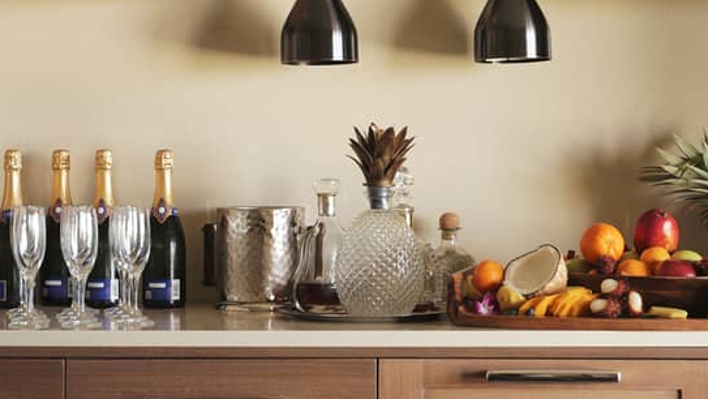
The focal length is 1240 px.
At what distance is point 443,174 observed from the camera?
8.90 feet

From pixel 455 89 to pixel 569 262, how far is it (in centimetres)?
51

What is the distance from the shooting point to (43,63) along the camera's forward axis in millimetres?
2762

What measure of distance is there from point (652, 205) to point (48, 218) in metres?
1.30

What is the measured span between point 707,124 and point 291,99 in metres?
0.91

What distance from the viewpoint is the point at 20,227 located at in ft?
7.59

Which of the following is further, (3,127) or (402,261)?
(3,127)

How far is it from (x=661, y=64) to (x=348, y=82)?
69 cm

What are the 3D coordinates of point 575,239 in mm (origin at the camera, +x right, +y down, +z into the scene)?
(485, 88, 2698)

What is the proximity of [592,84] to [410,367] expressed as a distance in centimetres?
88

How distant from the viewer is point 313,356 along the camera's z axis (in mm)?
2159

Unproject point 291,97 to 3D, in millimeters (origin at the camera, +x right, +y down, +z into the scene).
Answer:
(-137, -225, 2731)

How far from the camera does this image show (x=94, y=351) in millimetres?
2177

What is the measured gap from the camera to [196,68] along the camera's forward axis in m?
2.74

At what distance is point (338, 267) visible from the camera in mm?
2367

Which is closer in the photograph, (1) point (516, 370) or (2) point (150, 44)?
(1) point (516, 370)

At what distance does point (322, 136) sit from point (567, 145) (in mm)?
539

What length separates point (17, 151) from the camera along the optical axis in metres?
2.65

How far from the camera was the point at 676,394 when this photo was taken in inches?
83.3

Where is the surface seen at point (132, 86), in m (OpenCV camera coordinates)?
(-0.49, -0.25, 2.75)
